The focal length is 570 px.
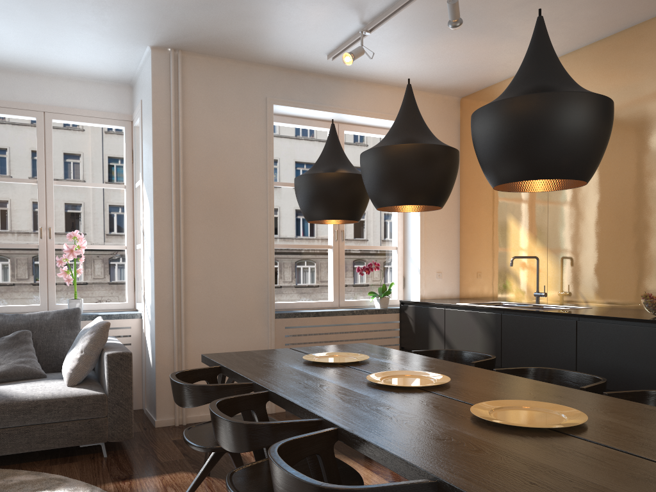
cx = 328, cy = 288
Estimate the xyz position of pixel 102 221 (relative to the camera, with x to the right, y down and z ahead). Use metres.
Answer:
(-21.60, -6.39, 54.33)

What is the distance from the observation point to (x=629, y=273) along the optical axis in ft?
12.7

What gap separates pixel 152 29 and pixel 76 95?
1327 millimetres

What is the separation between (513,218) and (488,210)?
12.5 inches

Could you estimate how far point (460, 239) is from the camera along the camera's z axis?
213 inches

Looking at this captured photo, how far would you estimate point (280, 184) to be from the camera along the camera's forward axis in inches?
191

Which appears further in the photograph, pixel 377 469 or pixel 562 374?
pixel 377 469

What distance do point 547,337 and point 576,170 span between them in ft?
7.28

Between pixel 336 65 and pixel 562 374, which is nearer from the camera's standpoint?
pixel 562 374

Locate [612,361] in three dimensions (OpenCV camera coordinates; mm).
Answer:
(1606, 413, 3203)

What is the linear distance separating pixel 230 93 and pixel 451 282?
2.61 m

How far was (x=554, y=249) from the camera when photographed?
442cm

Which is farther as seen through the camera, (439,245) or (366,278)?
(366,278)

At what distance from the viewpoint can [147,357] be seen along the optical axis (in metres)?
4.50

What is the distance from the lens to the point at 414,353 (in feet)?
11.2

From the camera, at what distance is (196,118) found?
4280mm

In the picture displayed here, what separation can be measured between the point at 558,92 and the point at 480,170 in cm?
374

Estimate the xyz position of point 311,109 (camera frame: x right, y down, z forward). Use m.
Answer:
(-0.14, -1.48, 4.68)

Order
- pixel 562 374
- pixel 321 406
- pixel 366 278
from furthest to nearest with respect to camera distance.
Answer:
pixel 366 278, pixel 562 374, pixel 321 406

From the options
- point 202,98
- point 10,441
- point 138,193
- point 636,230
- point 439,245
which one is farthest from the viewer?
point 138,193

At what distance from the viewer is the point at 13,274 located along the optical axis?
5235 cm

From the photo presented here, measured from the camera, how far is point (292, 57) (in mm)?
4345

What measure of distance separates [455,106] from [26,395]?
431 cm
